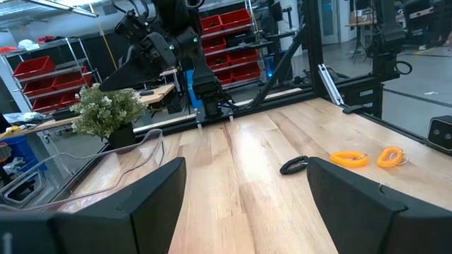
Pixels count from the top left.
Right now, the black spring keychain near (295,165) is 14 inches from the gripper tips.
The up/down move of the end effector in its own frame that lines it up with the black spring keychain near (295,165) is 6 inches down.
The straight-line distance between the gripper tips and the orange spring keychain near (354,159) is 15 inches.
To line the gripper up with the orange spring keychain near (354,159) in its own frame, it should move 9 inches right and 5 inches down.
